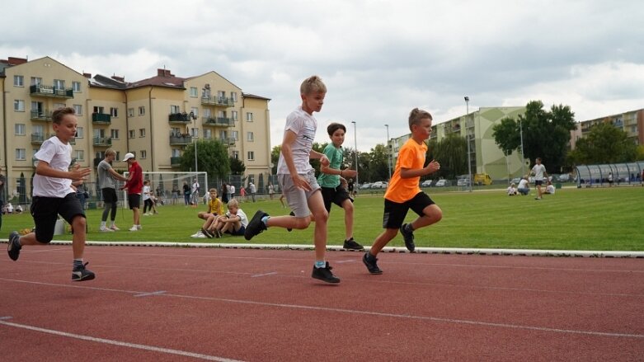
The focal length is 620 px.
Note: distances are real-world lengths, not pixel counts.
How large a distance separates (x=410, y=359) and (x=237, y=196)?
53464 millimetres

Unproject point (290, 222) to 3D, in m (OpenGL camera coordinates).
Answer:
(-0.35, -0.46, -6.85)

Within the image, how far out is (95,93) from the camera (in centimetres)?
7556

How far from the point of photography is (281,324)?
4.74 m

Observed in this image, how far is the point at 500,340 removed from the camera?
408 centimetres

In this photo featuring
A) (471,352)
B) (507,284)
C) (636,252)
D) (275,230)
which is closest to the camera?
(471,352)

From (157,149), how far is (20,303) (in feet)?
243

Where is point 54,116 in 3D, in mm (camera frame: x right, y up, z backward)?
(-3016, 724, -6973)

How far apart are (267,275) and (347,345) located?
3.61 metres

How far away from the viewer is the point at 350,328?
14.8ft

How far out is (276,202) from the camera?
4700cm

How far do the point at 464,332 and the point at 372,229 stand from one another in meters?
10.4

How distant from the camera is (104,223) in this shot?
1709 centimetres

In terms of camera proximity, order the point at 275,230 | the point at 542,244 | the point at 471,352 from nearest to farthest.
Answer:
1. the point at 471,352
2. the point at 542,244
3. the point at 275,230

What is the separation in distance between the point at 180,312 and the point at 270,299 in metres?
0.89

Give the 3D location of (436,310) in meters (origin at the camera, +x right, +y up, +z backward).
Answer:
(0.95, -1.07, -5.11)

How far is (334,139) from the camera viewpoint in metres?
9.34

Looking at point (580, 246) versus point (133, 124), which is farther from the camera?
point (133, 124)

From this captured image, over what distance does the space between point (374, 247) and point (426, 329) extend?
297 centimetres

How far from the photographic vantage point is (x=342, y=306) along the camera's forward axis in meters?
5.40

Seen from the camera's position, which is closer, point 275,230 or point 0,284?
point 0,284

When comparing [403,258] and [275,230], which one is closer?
[403,258]

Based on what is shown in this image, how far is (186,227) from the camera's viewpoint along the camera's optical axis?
18.6m
